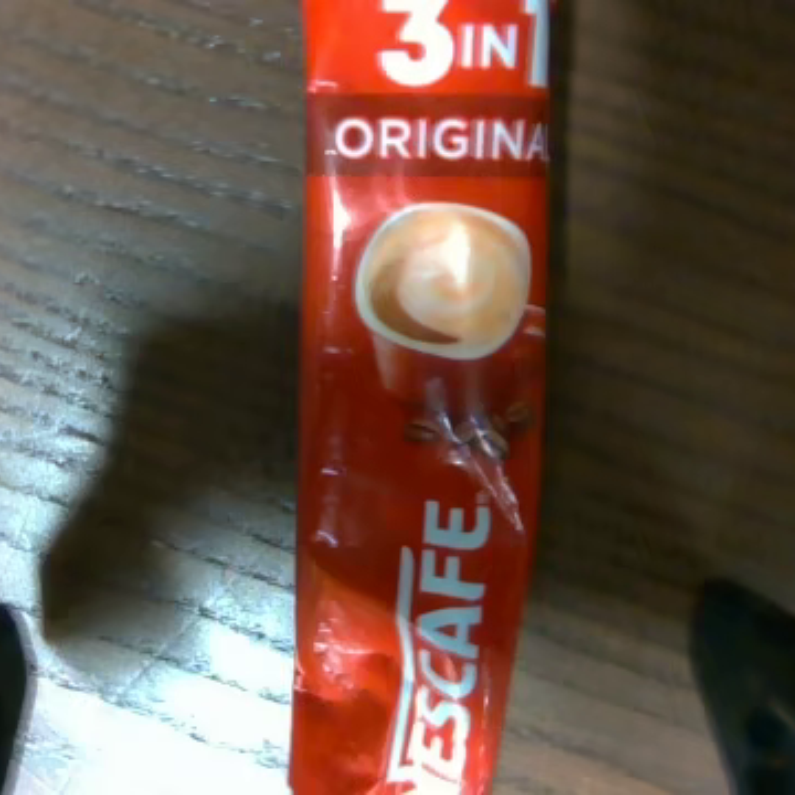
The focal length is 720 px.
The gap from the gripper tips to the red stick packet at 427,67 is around 72 mm.
